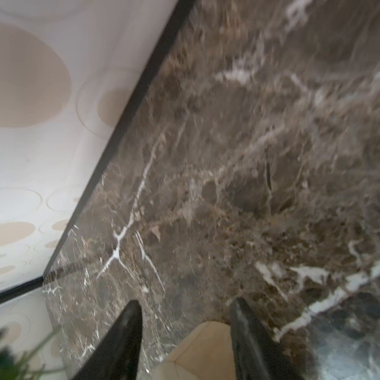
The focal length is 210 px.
- the spot at pixel (224, 247) depth estimate: 7 in
- the spot at pixel (370, 95) camera distance: 4 in
- the spot at pixel (32, 84) vs the spot at pixel (55, 266) closest: the spot at pixel (32, 84)
- sensor-to-spot at pixel (1, 285) distance: 25 in
- depth reading for the spot at pixel (169, 285): 9 in
- d(the spot at pixel (1, 285), the spot at pixel (181, 61)): 33 in
- the spot at pixel (181, 61) range from camera: 7 in
